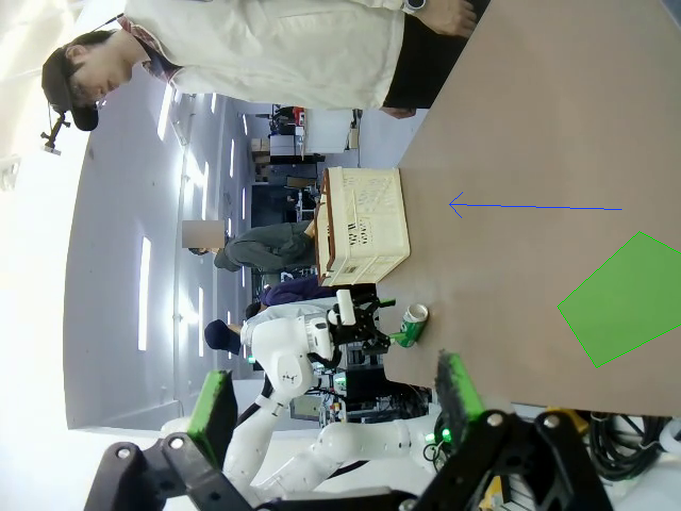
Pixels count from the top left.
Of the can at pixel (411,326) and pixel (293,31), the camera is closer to pixel (293,31).
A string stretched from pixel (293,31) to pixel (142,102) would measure 3.3 meters.
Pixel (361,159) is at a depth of 5.0 meters.
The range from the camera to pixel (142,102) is 3.2 meters.
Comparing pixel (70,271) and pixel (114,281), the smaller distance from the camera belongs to pixel (70,271).
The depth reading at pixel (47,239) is 1.9 meters.
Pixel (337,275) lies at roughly 1.1 meters from the camera.
